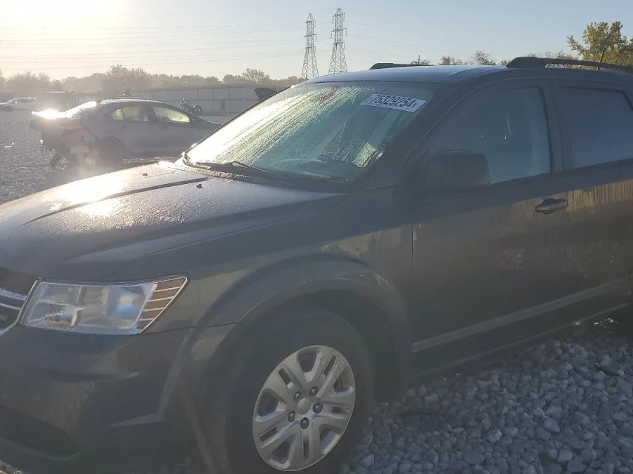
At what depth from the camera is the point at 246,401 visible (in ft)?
9.30

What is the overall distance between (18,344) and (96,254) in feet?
1.42

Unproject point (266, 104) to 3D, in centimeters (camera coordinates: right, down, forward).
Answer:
(-32, -84, 467)

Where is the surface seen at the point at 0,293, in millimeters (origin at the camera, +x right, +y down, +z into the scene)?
(-1251, 224, 2904)

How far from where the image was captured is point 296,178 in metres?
3.54

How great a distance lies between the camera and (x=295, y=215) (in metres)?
3.11

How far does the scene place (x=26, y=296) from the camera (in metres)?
2.78

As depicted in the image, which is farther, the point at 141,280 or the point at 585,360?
the point at 585,360

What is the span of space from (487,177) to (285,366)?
1412 mm

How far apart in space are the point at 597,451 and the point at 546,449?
26 centimetres

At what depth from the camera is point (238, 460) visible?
9.47 ft

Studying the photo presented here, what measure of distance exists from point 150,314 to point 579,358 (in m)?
3.17

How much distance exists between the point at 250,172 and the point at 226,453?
4.85 ft

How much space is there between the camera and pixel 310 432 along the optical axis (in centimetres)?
308

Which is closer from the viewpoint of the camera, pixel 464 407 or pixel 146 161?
pixel 464 407

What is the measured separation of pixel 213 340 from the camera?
9.02ft

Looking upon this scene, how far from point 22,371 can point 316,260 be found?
1200 millimetres

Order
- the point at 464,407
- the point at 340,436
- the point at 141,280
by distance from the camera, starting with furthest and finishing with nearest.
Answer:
the point at 464,407
the point at 340,436
the point at 141,280

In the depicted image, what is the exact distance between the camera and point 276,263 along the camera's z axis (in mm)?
2932

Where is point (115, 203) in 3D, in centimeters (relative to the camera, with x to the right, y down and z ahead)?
(-91, -15, 332)

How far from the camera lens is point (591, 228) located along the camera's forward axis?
13.6 ft

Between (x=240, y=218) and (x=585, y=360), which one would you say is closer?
(x=240, y=218)

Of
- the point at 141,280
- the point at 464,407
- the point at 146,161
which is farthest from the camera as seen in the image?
the point at 146,161
